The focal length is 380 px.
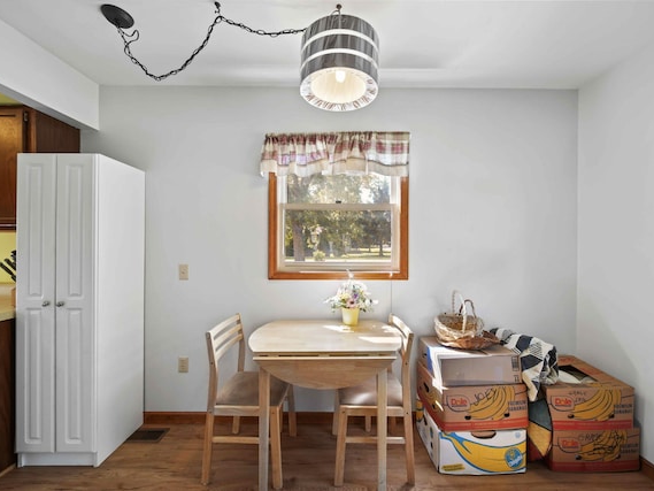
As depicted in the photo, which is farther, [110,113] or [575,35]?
[110,113]

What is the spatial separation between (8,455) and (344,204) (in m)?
2.45

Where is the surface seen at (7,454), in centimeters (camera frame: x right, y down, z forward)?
(-174, 114, 209)

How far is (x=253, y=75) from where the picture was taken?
2477 millimetres

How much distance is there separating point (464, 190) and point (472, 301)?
0.79 metres

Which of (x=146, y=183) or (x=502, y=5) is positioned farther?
(x=146, y=183)

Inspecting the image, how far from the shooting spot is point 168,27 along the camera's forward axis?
1.95 metres

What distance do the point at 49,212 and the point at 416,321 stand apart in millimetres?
2346

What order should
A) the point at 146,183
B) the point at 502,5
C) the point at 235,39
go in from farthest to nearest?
the point at 146,183 → the point at 235,39 → the point at 502,5

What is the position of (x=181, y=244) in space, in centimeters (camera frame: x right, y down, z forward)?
(-102, -1, 266)

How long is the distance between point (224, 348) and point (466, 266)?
1.69m

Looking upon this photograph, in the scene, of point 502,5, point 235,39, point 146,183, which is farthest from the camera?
point 146,183

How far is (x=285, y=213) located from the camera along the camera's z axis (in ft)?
8.98

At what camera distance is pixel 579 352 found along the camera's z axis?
259 cm

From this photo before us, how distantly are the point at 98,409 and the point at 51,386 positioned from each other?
0.28 m

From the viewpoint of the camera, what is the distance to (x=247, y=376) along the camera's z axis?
2.30 m

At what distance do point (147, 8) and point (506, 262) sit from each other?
2.59 metres

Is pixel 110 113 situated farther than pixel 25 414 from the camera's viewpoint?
Yes

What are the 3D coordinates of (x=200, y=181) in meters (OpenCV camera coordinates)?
(-0.89, -0.45, 2.67)

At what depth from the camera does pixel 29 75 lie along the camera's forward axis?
211 cm

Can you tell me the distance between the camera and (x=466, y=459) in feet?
6.75

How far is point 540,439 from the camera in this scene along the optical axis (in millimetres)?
2097

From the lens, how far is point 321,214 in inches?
108
